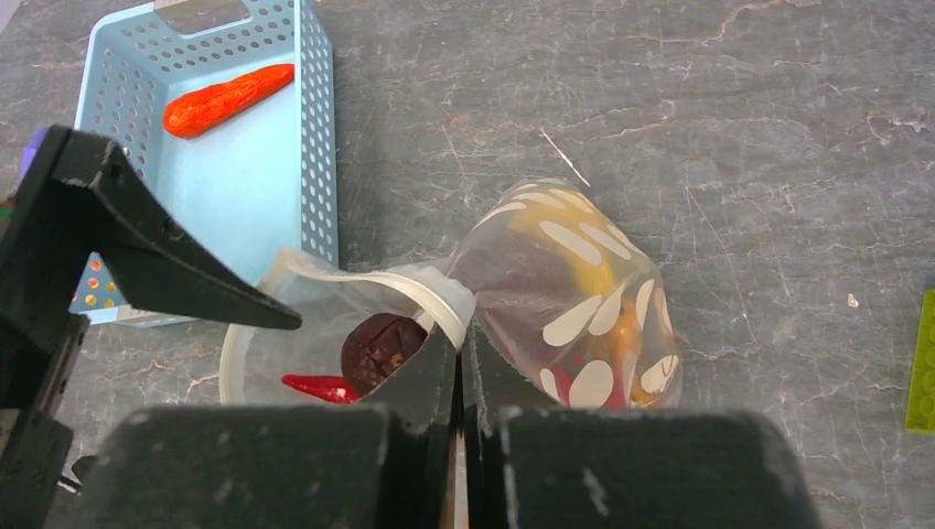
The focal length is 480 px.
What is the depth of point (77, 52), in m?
0.557
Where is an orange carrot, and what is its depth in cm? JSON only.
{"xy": [205, 107], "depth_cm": 45.8}
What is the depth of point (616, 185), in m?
0.384
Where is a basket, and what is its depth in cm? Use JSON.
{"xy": [242, 181], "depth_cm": 45.3}
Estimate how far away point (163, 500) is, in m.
0.030
